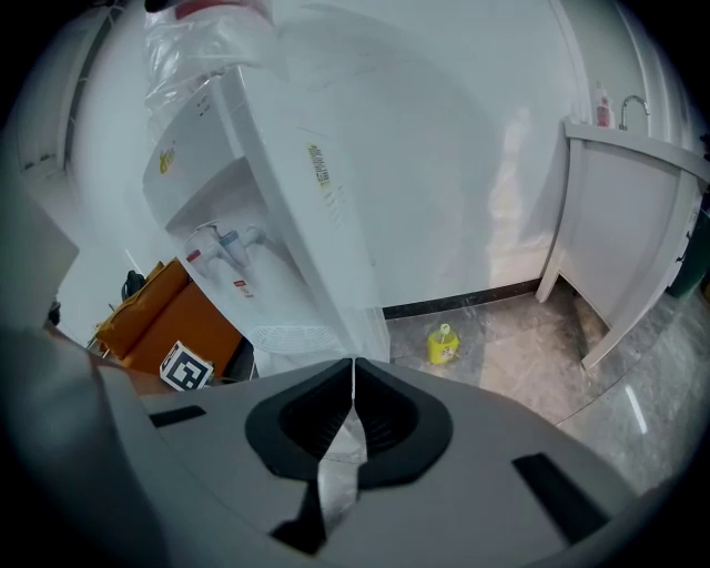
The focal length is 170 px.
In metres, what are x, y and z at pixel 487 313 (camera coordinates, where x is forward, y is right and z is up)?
(0.636, 0.592, -0.149)

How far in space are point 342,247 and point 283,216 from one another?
5.34 inches

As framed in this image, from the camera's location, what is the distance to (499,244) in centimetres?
49.9

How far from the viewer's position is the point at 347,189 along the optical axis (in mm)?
351

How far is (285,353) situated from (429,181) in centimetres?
55.8

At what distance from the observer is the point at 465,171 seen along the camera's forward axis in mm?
379

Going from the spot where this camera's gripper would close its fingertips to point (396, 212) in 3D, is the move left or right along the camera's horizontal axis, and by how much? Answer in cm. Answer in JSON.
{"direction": "right", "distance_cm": 12.8}

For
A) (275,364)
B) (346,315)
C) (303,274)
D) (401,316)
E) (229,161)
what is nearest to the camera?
(229,161)

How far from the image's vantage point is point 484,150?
13.08 inches

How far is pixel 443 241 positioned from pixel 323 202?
0.452 meters

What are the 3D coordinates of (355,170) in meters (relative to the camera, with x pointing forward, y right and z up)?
(0.410, -0.002, 0.302)

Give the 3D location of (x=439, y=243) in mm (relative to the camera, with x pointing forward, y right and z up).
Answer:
(523, 281, 125)

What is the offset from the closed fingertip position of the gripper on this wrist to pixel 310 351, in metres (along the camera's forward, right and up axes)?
(0.185, -0.079, -0.078)

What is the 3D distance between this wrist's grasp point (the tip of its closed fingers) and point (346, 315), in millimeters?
153

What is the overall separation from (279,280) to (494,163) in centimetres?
63.8

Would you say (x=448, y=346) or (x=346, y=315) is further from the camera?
(x=448, y=346)

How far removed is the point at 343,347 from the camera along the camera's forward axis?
29.5cm

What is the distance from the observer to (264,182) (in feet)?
0.432

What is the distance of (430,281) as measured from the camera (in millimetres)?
622

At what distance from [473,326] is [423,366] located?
0.280 metres

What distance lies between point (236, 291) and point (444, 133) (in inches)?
24.35

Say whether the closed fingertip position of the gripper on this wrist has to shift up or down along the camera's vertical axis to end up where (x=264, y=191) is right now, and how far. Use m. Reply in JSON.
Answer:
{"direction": "up", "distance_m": 0.138}

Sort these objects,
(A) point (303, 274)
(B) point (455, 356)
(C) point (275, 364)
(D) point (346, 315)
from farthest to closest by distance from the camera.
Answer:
(B) point (455, 356) > (C) point (275, 364) > (D) point (346, 315) > (A) point (303, 274)

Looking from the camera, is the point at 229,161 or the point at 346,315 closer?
the point at 229,161

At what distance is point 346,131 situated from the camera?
0.345 metres

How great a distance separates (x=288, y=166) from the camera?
0.144m

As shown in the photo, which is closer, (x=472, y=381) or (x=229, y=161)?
(x=229, y=161)
